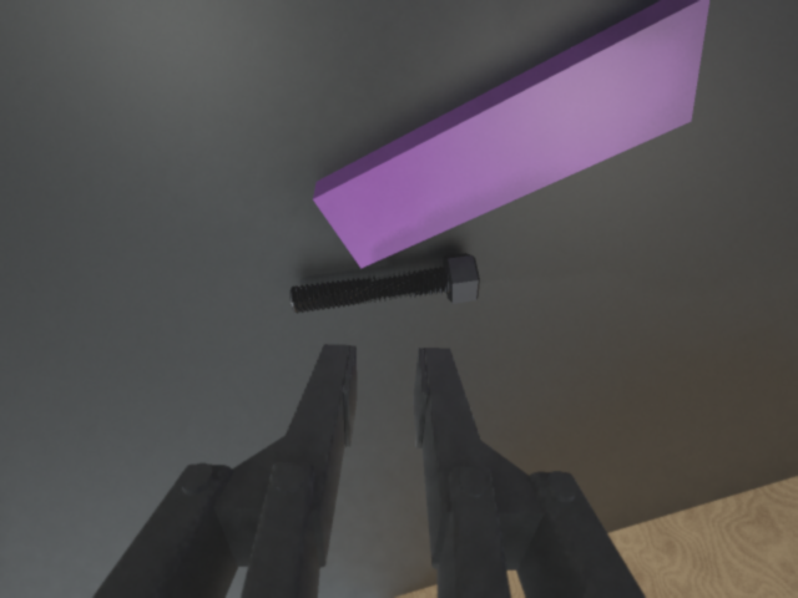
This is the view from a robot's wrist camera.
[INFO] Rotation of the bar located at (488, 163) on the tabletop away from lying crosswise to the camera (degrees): 25
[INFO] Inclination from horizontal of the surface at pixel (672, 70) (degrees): 0
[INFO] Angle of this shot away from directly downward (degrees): 43
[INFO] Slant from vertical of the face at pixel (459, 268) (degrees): 30
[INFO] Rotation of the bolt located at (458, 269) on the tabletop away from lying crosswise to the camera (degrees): 5
